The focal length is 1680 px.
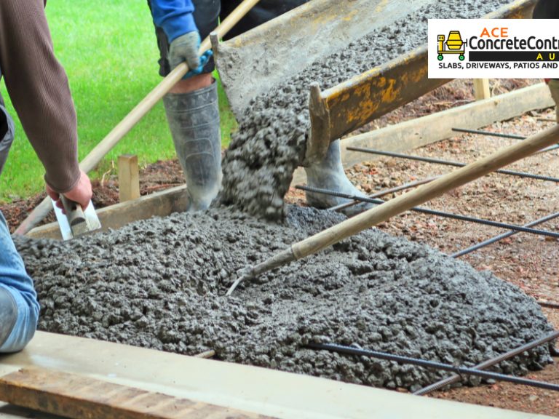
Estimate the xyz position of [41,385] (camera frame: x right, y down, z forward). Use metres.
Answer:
(-0.53, 0.39, 3.73)

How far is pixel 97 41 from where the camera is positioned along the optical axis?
49.1 feet

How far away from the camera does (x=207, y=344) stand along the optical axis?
188 inches

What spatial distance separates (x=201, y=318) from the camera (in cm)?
500

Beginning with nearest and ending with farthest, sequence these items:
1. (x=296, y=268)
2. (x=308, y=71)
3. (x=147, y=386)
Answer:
(x=147, y=386)
(x=296, y=268)
(x=308, y=71)

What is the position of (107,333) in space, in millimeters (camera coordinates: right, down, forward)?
(-506, 365, 4916)

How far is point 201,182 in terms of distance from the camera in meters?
7.58

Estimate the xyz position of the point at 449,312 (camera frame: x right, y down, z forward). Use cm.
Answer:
(50, 30, 494)

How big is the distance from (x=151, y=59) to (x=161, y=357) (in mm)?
10057

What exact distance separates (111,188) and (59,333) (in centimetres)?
349

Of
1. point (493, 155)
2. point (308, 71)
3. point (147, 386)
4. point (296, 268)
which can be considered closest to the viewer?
point (147, 386)

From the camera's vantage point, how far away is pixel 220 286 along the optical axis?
5.66 m

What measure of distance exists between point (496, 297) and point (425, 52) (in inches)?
53.1

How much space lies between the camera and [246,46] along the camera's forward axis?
6916 millimetres

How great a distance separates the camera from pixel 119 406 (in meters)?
3.52

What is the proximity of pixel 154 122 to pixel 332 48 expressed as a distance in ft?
12.6

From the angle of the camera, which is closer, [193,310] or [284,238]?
[193,310]

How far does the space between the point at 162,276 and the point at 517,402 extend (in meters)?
1.58

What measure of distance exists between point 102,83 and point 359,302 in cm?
779

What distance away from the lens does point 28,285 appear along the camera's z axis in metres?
4.34

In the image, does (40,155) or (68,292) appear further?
(68,292)

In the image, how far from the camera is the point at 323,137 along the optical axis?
5832mm

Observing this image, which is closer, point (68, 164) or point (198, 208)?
point (68, 164)
